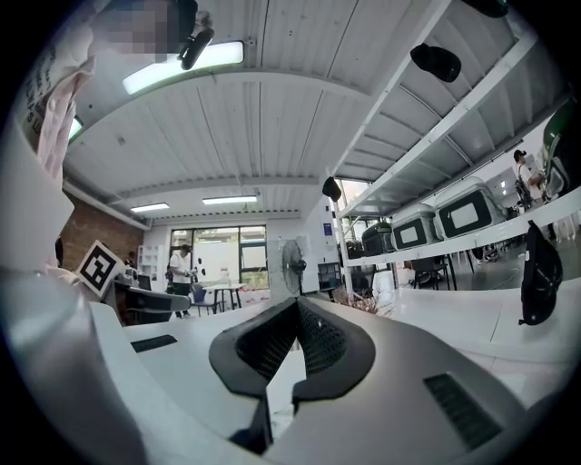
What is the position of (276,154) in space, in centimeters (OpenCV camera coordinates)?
(-35.9, -131.7, 217.7)

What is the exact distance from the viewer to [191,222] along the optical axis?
3.863m

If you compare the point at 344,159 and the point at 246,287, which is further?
the point at 246,287

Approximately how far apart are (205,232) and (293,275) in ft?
12.576

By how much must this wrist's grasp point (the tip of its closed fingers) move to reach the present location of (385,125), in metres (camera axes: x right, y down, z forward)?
(0.628, -0.796, 0.618)

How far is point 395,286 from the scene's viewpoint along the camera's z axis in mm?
1172

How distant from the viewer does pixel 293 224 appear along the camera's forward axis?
4.554 m

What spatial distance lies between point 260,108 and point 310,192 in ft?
7.486

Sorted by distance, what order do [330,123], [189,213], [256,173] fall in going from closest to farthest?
[330,123] < [256,173] < [189,213]

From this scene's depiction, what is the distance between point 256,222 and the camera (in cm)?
446.9

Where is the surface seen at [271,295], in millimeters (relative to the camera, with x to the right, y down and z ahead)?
(-726, 1855, 3682)

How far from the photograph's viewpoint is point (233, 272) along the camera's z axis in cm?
399.6

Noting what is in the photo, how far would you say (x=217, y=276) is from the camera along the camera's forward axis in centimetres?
386.4

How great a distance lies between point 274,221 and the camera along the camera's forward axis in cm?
449.8

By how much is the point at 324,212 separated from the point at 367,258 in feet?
13.712

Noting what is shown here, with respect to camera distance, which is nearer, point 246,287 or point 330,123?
point 330,123

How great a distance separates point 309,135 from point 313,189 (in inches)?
58.11

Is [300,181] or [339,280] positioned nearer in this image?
[300,181]

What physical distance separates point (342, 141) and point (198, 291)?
378.6cm

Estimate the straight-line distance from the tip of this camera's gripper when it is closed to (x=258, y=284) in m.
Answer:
4.377

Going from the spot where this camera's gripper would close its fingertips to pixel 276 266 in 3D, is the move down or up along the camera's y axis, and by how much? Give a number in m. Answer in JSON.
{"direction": "down", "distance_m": 1.012}

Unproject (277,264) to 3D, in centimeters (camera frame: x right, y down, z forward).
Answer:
(-59.6, 101.3, 401.6)

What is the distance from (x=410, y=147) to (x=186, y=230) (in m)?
5.822

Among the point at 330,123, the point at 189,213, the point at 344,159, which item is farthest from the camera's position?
the point at 189,213

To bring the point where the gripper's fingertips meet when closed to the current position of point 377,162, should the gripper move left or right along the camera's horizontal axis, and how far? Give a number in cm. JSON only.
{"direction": "right", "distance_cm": 76.6}

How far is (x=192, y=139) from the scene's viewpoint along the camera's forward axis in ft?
4.996

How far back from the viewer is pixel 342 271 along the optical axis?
4243 millimetres
